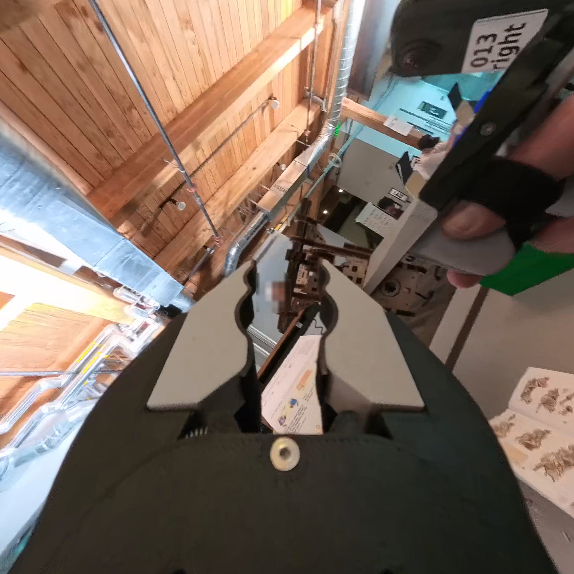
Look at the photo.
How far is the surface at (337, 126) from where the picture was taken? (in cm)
430.8 cm.
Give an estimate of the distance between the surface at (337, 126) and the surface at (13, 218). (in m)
4.604 m.
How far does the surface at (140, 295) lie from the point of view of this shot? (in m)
2.599 m.
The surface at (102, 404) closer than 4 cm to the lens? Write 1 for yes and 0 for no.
0
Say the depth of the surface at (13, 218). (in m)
1.213 m.
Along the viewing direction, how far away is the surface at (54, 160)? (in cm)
192.1 cm.
